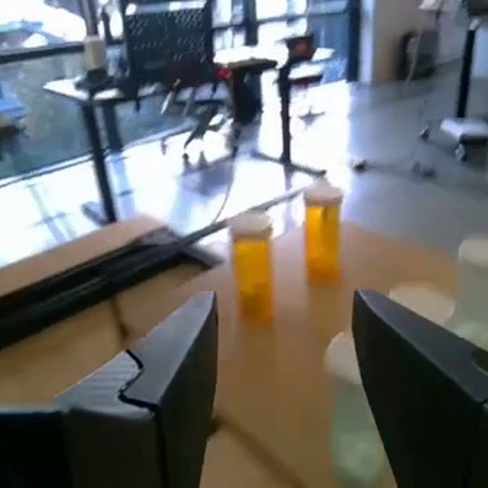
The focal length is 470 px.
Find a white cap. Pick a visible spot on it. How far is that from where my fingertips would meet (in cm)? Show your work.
Where the fingertips would meet: pixel (294, 308), depth ≈ 10.9 cm
White cap: pixel (249, 225), depth ≈ 26.1 cm
Forward = object depth - fingertip depth = 26.1 - 10.9 = 15.2 cm
Right of the fingertips ≈ -1.0 cm
Down from the fingertips ≈ -2.0 cm
Distance = √(forward² + right² + down²) = √(15.2² + (-1.0)² + (-2.0)²) = 15.4 cm
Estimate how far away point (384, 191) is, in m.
2.69
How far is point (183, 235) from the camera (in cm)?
66.1
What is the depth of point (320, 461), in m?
0.20
